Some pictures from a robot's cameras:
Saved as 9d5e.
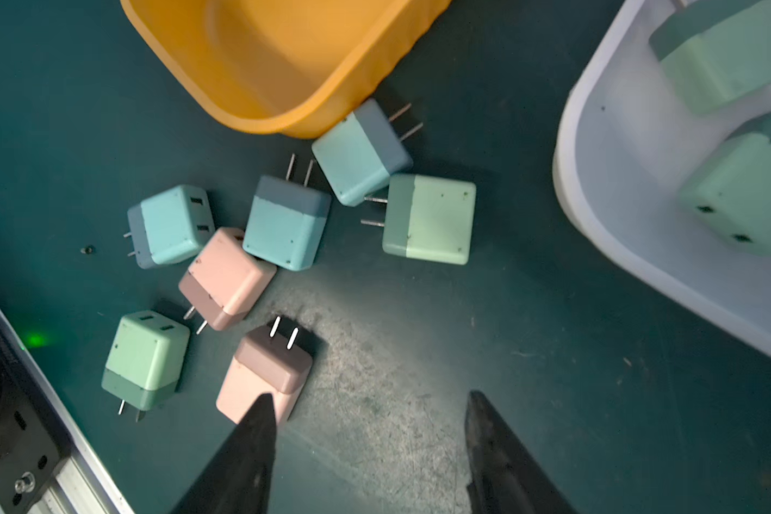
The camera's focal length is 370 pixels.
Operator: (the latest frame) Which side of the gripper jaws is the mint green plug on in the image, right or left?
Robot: Right.
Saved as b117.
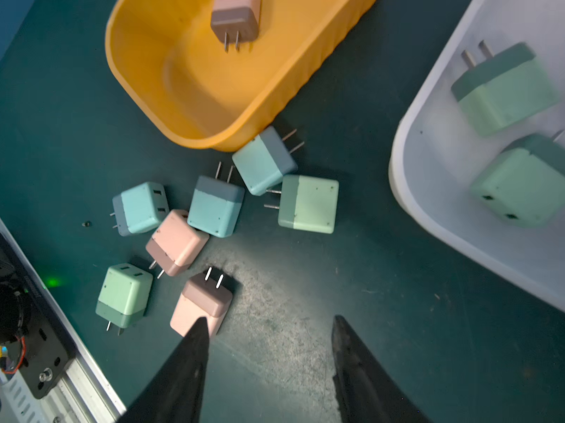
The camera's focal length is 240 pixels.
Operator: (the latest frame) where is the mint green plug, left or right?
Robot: Right.
